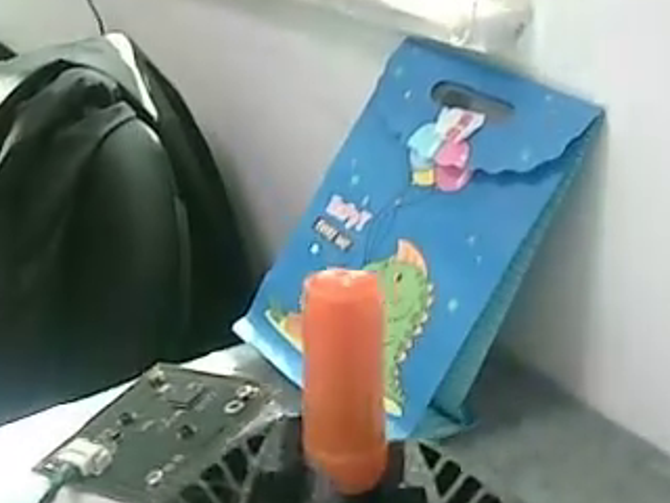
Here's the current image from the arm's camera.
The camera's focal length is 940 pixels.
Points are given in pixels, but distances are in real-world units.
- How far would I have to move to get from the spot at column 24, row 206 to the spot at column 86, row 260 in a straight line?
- Somewhere around 0.075 metres.
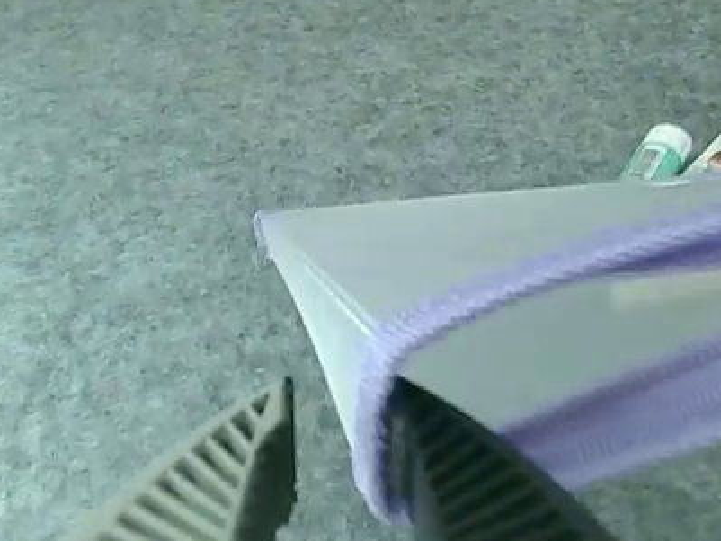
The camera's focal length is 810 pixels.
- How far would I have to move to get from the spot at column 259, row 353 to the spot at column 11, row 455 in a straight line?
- Somewhere around 0.093 metres.
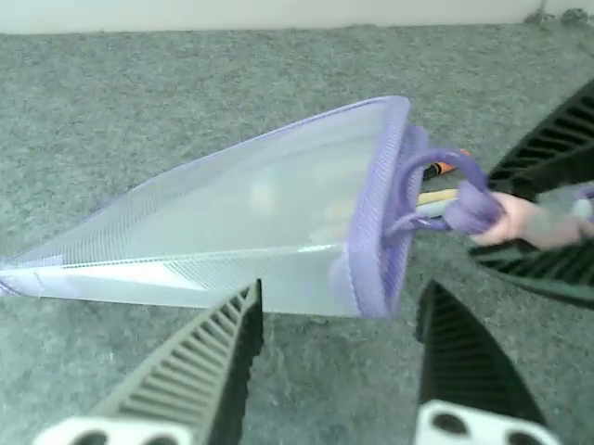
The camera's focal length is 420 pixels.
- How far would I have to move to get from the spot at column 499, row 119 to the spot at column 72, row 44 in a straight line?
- Somewhere around 0.453 metres.
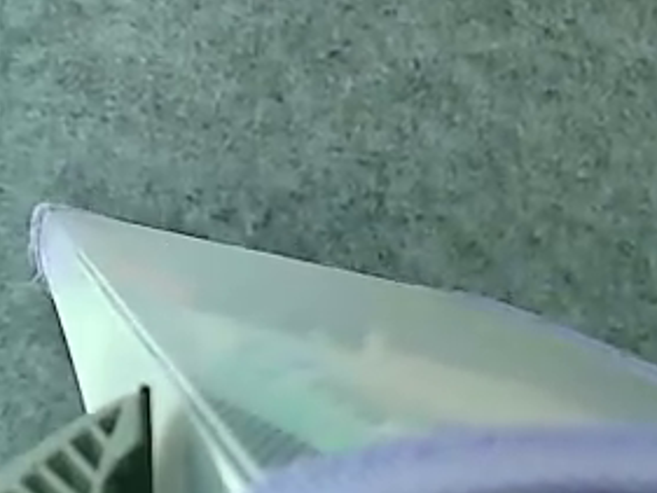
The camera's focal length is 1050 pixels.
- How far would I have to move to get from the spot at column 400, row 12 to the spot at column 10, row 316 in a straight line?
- Somewhere around 0.168 metres.
